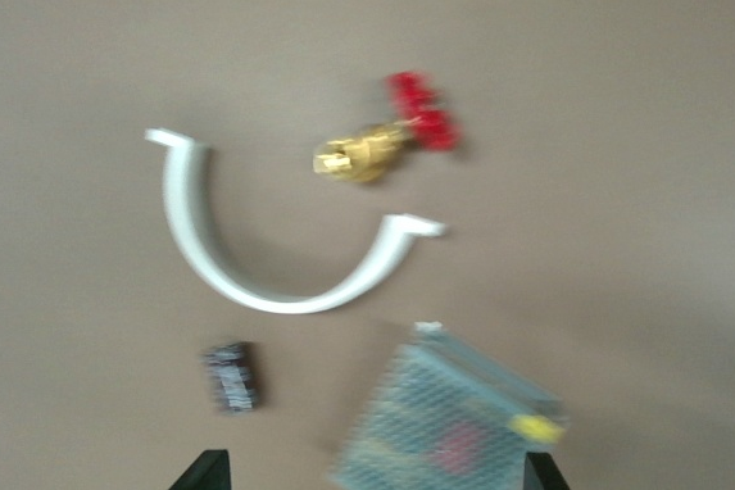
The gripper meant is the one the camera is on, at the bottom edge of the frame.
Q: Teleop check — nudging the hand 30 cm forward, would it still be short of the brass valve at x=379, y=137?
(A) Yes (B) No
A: B
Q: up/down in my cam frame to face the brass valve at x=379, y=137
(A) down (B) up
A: B
